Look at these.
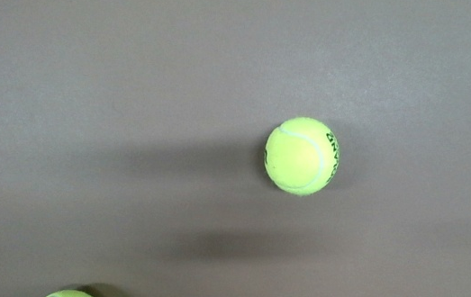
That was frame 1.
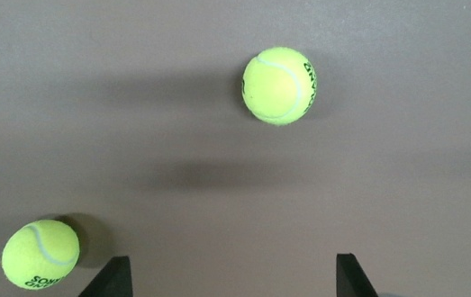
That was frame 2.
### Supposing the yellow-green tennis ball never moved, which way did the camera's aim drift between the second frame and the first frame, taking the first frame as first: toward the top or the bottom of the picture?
the bottom

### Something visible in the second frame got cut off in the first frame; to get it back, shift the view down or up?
down

